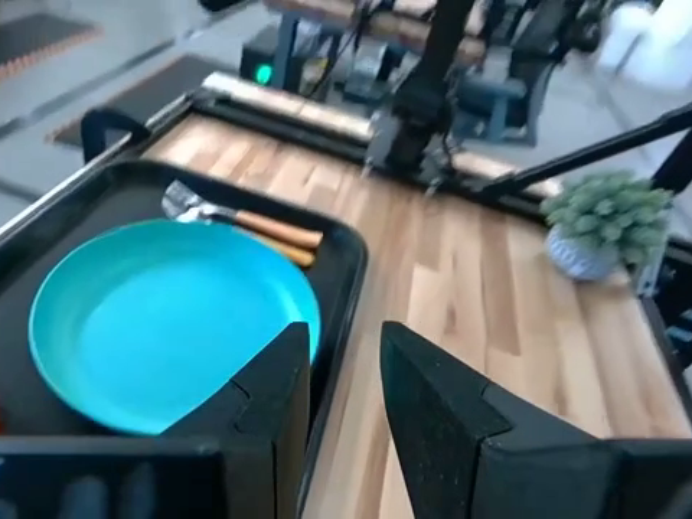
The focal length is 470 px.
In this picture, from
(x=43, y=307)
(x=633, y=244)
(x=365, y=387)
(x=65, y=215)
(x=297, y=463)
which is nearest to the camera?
(x=297, y=463)

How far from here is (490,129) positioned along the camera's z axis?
2.011 m

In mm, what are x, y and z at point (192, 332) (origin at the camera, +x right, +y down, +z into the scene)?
(-149, 70, 440)

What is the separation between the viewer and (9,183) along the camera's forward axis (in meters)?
1.753

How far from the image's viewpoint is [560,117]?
3.170m

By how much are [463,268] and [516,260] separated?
102 millimetres

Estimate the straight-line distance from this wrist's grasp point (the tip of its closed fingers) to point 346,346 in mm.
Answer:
384

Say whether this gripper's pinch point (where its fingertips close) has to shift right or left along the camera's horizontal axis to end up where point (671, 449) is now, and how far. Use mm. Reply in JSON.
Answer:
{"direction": "right", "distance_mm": 24}

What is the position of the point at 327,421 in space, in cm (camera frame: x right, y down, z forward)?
(-1.7, 14.5, 41.5)

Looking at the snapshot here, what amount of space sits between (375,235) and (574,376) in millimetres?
291

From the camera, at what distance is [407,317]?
0.543 m

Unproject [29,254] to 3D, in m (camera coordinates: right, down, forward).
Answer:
(-0.329, -0.005, 0.456)

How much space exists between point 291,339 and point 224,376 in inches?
13.69

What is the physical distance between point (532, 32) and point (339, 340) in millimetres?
1837

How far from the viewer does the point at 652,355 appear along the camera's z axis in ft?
1.989

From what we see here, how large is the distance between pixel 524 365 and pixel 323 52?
7.351 feet

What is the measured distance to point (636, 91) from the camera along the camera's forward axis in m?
4.164

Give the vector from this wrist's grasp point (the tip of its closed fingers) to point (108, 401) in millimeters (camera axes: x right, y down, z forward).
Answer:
(-193, 95, 251)

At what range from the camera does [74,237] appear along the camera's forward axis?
0.493 m

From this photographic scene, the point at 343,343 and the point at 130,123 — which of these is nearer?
the point at 343,343

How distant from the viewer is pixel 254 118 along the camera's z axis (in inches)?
31.10

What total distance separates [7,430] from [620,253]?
69.3 cm

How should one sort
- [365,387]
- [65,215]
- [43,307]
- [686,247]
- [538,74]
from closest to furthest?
[43,307] → [365,387] → [65,215] → [686,247] → [538,74]

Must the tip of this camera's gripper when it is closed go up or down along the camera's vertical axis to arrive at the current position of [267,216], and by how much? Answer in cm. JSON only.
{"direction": "up", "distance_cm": 7.6}

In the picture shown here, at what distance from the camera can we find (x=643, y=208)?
61.6cm

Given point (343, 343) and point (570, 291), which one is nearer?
point (343, 343)

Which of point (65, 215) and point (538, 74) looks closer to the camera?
point (65, 215)
